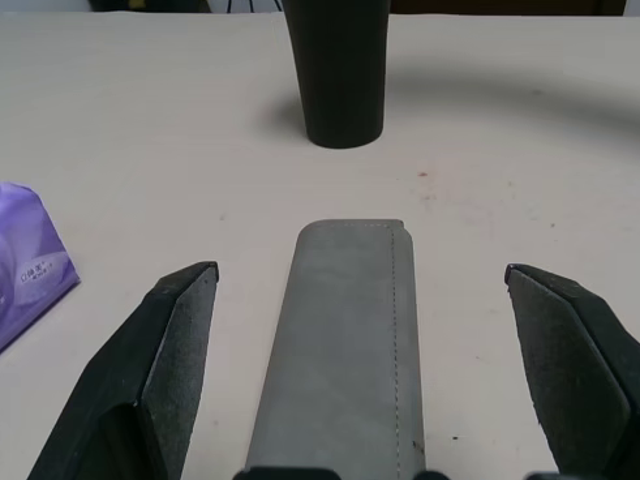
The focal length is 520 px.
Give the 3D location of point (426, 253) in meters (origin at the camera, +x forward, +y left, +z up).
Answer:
(0.276, -0.058, -0.007)

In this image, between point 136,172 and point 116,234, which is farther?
point 136,172

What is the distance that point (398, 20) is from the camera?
0.66m

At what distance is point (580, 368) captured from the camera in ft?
0.28

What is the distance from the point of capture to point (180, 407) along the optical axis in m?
0.09

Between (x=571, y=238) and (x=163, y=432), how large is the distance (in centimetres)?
25.3

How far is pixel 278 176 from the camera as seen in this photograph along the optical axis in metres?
0.36

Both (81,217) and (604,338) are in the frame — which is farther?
(81,217)

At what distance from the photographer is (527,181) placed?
32.2cm

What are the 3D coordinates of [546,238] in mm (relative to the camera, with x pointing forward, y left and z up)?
(277, -123, 1)

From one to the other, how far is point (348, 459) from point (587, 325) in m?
0.10

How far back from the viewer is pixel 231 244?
29.9 cm

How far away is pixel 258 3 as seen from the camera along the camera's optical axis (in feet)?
7.68

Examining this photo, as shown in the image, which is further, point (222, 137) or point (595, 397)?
point (222, 137)

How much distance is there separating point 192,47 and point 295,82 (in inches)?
8.63

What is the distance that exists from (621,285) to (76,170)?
37.4 centimetres

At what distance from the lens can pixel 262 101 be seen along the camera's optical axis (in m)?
0.47

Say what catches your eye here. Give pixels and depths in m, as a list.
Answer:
- grey case (344, 337): 0.200 m
